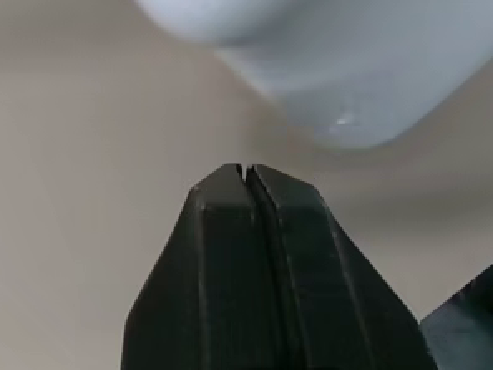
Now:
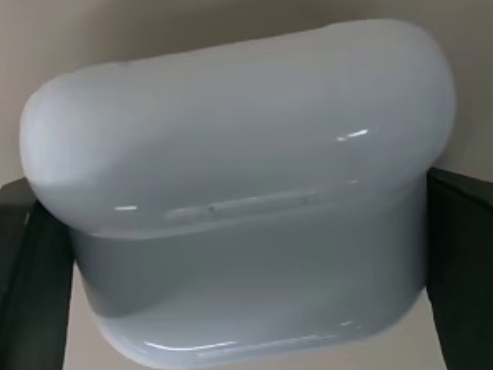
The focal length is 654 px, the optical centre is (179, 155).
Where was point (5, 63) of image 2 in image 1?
out of view
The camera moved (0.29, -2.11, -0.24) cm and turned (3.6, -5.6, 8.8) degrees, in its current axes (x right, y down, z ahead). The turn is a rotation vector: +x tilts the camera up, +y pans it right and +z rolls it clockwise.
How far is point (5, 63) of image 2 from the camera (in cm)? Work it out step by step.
Match in image 1: out of view, so can't triangulate
Estimated depth ≈ 9.2 cm
